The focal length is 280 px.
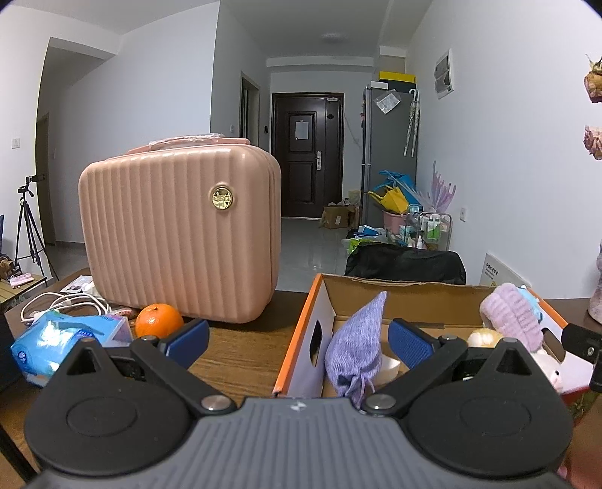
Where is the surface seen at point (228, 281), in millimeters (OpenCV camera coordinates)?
(-87, 36, 337)

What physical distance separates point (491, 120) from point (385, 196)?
135.7cm

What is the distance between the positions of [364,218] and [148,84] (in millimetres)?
2723

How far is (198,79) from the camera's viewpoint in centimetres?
217.4

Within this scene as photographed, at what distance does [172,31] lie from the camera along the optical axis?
2.00 meters

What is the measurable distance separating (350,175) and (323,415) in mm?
4647

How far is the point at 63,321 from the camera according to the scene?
0.23 m

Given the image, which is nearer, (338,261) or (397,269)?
(397,269)

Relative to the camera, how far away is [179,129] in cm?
234.1

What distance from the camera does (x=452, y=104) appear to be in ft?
5.21

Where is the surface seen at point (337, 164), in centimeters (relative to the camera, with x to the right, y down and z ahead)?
(60.7, -142.4, 441.4)

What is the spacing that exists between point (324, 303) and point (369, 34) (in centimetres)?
374.8

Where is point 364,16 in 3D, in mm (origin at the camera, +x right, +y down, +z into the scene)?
(714, -2595, 2227)

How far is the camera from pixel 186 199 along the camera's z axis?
310 mm

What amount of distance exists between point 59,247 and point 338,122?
15.441 feet

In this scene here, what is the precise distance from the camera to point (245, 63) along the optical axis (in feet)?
9.56

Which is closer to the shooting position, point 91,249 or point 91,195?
point 91,195

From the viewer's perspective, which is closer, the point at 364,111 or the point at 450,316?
the point at 450,316

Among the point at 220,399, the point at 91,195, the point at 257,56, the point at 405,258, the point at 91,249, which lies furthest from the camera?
the point at 257,56

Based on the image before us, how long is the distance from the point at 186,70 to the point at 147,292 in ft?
8.84

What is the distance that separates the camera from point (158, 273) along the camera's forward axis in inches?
13.60

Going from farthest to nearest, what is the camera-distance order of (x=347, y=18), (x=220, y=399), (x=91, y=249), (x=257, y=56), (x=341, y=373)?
(x=257, y=56), (x=347, y=18), (x=91, y=249), (x=341, y=373), (x=220, y=399)

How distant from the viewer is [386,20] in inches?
82.46
